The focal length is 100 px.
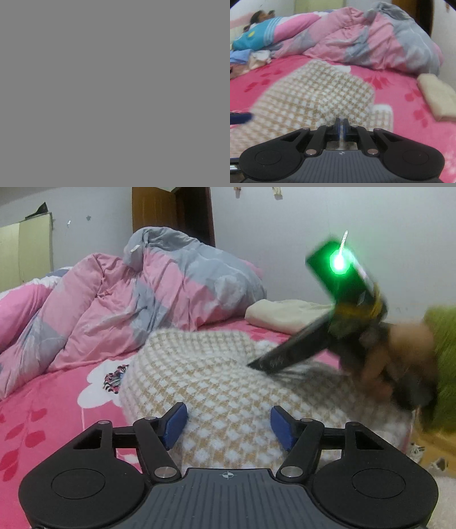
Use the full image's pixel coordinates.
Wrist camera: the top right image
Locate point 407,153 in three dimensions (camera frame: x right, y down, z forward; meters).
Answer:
(0.040, 0.035, 0.050)

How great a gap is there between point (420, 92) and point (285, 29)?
2.728 ft

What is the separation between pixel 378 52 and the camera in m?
0.42

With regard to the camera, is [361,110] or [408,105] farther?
[408,105]

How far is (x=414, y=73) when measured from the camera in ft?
1.40

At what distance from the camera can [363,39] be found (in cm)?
44.4

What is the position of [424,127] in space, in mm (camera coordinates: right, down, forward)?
(216, 79, 206)

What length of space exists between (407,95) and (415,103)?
1.77 inches

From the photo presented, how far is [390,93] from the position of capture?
322 mm

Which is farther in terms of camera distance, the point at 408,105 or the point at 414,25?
the point at 414,25

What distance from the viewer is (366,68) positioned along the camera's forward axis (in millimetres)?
451

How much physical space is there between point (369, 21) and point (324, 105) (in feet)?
2.08

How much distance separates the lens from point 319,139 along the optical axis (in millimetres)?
71

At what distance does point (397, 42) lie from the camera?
406 millimetres

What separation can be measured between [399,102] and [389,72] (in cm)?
21.1

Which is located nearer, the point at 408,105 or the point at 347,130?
the point at 347,130

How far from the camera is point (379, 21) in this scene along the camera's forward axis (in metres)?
0.46
